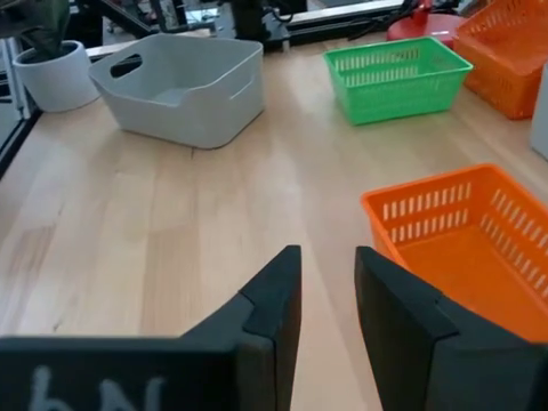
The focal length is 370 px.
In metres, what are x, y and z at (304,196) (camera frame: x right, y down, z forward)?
(0.030, -0.008, 0.362)

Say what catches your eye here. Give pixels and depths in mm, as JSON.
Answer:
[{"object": "mid-table orange basket", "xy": [501, 251], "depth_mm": 276}]

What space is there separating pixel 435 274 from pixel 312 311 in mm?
98

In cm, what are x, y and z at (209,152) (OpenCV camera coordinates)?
(-7.6, -6.3, 44.1)

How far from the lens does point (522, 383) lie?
0.038 metres

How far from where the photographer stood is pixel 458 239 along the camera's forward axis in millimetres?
296

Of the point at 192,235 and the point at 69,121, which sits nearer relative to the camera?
the point at 192,235

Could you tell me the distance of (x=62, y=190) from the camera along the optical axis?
41.7 centimetres

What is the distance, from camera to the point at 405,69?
50.7 cm

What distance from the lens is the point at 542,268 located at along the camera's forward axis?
23.7 cm

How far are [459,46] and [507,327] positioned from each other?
41.1 centimetres

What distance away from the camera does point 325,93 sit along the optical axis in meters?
0.523

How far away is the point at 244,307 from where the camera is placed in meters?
0.069

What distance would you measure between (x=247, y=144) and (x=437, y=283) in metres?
0.269

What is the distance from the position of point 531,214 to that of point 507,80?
0.253 metres

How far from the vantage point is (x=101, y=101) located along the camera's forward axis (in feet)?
1.911

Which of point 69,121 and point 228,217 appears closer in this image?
point 228,217

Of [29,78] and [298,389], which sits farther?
[29,78]
